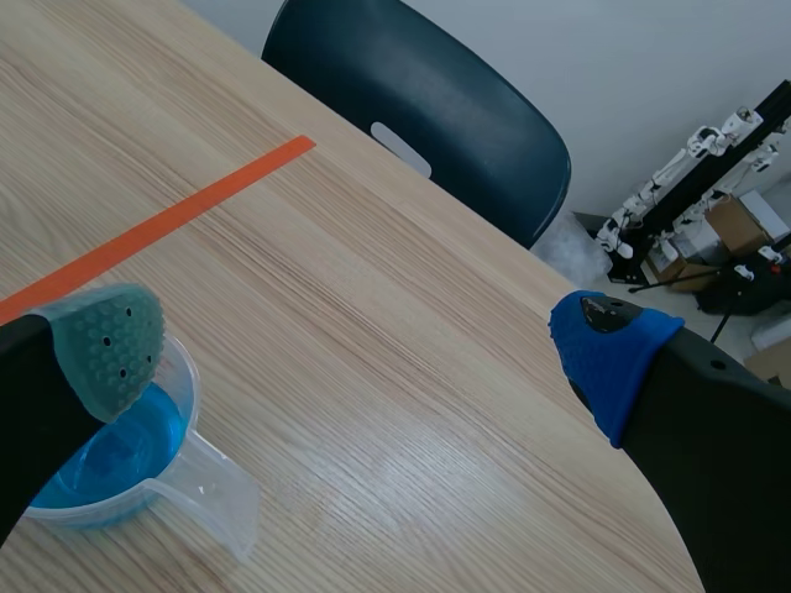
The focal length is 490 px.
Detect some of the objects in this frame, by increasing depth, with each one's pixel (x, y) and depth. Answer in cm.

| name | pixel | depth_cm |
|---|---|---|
| clear plastic measuring cup | [204, 483] | 20.8 |
| orange tape strip | [88, 267] | 32.9 |
| dark teal chair | [371, 62] | 58.6 |
| clear plastic bag | [565, 246] | 157.7 |
| cardboard box | [731, 220] | 166.3 |
| cardboard box | [663, 269] | 169.4 |
| cardboard box | [769, 220] | 170.7 |

